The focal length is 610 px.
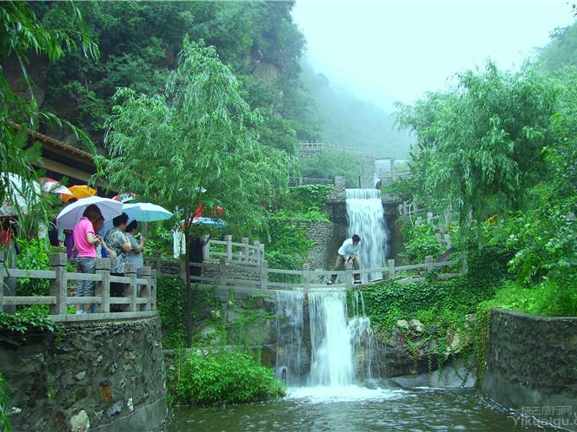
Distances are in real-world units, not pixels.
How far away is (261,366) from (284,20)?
32.1 meters

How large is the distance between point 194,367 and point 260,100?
789 inches

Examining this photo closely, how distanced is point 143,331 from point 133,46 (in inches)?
756

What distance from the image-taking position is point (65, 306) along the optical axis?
25.0ft

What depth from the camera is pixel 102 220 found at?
32.2ft

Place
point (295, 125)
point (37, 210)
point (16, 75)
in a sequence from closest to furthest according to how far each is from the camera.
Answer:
point (37, 210)
point (16, 75)
point (295, 125)

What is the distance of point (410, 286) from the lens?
1605 cm

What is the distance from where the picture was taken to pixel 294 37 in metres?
43.3

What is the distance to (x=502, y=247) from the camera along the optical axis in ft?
51.3

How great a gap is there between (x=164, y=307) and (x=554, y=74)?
12913 mm

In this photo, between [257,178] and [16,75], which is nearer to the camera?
[257,178]

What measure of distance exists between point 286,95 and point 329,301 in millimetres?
28819

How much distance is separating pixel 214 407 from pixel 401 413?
3667mm

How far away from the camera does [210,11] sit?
2849 centimetres

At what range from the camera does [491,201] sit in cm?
1532

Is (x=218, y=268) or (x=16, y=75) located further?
(x=16, y=75)

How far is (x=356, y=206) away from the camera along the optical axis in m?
28.1

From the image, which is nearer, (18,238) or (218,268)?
(18,238)

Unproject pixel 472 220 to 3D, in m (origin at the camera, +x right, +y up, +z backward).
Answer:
(4.73, -0.12, -15.67)

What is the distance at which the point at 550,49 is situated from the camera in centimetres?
4179

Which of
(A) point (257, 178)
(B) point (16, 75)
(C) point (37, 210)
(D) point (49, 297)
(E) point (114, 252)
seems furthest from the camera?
(B) point (16, 75)

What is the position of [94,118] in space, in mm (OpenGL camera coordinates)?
(-7747, 3900, -24319)

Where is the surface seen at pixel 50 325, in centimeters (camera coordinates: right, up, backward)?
(-282, -130, -723)
